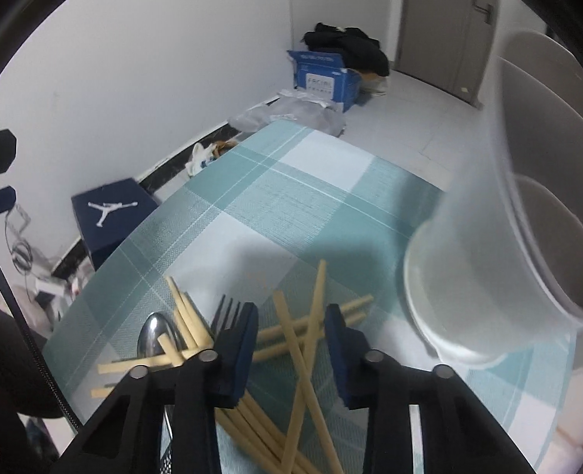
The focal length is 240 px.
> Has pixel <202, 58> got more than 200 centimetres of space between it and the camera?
no
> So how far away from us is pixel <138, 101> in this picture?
55.0 centimetres
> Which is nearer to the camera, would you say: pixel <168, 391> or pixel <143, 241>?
pixel <168, 391>
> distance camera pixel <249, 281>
14.0 centimetres
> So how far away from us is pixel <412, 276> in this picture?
12.5 centimetres
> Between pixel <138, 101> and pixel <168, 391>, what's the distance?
82.3 centimetres
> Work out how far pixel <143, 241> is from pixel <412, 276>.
19.0 centimetres
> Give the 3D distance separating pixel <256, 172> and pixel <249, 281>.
9.7 centimetres
